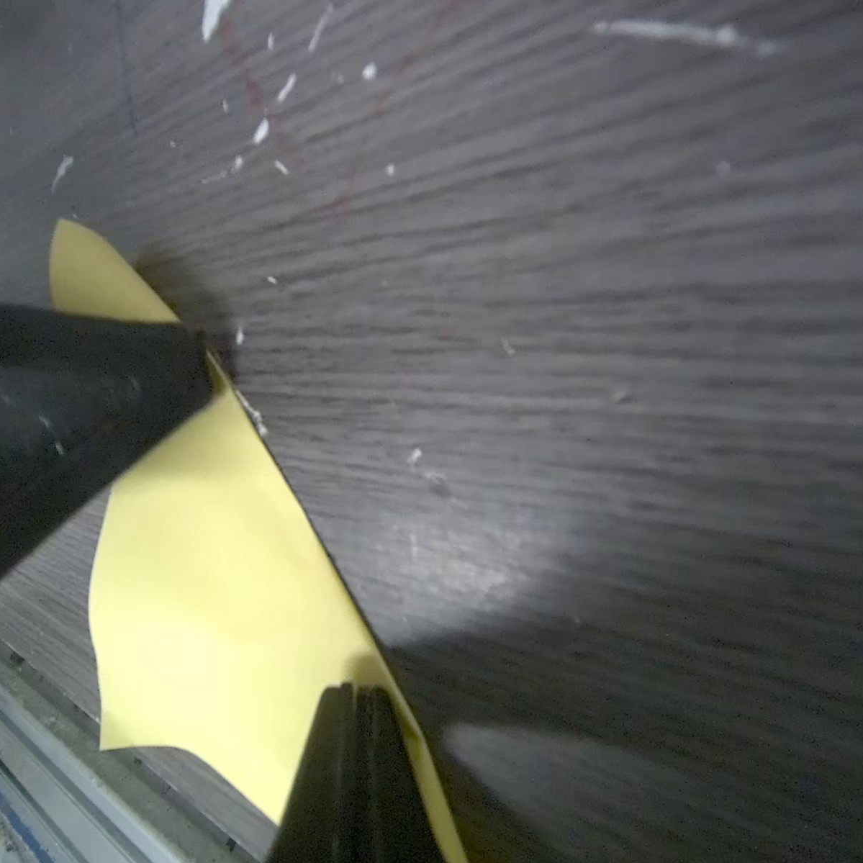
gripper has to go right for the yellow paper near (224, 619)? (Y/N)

N.

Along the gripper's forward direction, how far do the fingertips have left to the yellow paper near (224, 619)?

0.024 metres.

